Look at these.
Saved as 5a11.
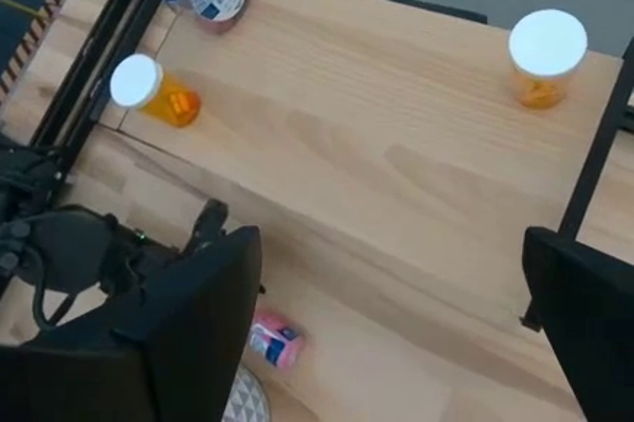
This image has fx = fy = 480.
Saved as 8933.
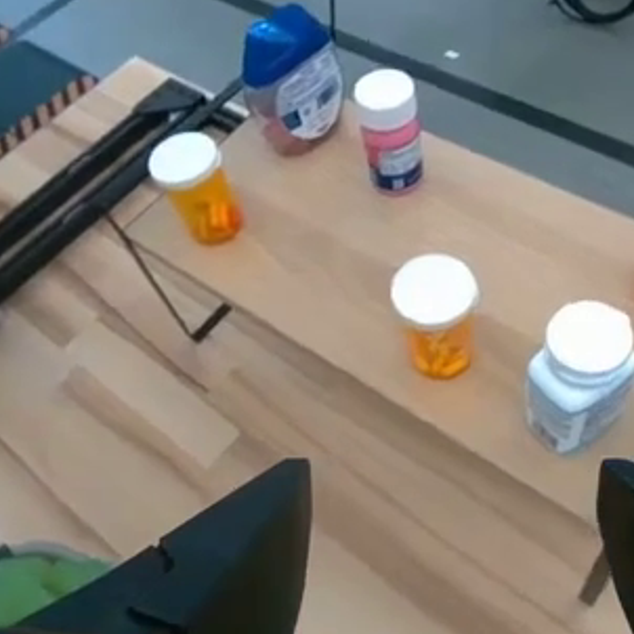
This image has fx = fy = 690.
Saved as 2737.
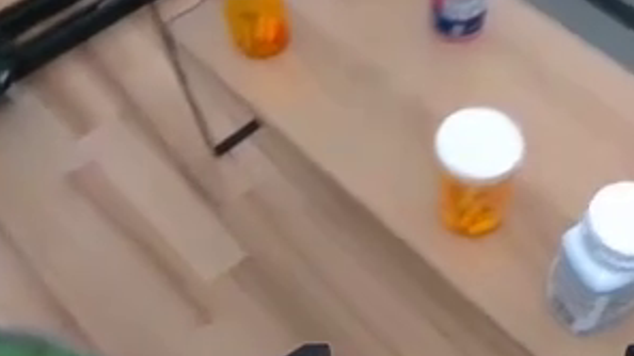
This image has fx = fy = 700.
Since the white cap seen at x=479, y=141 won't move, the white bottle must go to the left in the image to meet it.
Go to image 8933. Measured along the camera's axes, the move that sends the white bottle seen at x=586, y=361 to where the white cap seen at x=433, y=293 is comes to 6.7cm to the left, 3.7cm up and 5.0cm forward.
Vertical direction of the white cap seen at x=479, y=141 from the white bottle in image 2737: up
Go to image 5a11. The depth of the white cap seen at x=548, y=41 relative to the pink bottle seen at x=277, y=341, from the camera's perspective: closer.
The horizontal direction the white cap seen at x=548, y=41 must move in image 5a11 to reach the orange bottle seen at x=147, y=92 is left.
